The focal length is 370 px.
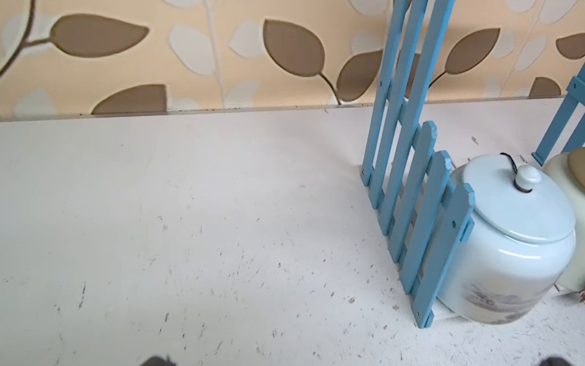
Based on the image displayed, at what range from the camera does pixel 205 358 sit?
33.3 cm

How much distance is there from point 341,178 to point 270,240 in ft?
0.425

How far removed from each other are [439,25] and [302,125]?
0.319m

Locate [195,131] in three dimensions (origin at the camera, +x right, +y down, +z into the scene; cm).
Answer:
(-12.8, -6.8, 54.2)

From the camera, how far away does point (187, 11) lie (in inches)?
20.06

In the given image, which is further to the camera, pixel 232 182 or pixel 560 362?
pixel 232 182

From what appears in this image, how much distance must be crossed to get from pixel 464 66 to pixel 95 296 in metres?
0.643

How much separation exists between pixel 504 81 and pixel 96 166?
0.714m

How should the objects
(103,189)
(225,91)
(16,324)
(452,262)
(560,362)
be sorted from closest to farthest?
(560,362)
(452,262)
(16,324)
(103,189)
(225,91)

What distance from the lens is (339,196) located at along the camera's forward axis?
18.44 inches

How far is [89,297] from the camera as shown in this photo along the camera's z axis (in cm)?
37.0

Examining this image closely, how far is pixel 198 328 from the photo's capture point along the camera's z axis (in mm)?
351

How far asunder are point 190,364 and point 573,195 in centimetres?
37.9

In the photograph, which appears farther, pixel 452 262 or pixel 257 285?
pixel 257 285

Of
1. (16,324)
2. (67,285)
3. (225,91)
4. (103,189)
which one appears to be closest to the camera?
(16,324)

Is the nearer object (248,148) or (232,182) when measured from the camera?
(232,182)

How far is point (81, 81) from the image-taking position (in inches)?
21.54

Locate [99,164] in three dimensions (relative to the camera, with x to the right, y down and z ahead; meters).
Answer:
(-0.222, -0.023, 0.489)

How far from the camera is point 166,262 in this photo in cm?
39.7

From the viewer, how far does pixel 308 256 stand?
0.404 m

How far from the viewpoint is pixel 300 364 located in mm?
329

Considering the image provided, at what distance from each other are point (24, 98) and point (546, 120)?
82.9cm

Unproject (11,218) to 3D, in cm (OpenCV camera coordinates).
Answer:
(-27.3, 3.1, 42.9)
